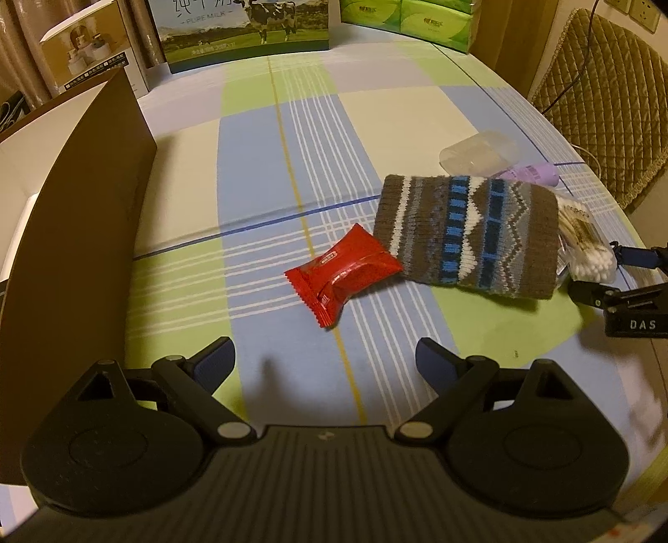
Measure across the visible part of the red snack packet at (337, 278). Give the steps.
Real size ≈ 6.6 cm
Edges: (304, 303), (383, 246)
Apparent size = √((383 − 304)² + (303 − 246)²) = 97 px
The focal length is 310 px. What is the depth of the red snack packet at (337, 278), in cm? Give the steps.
Distance = focal length × real size ÷ apparent size = 310 × 6.6 ÷ 97 = 21.1 cm
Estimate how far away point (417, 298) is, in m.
0.214
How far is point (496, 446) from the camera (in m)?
0.048
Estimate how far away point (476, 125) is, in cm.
31.3
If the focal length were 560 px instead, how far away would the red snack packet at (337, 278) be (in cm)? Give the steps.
Distance = focal length × real size ÷ apparent size = 560 × 6.6 ÷ 97 = 38.1 cm
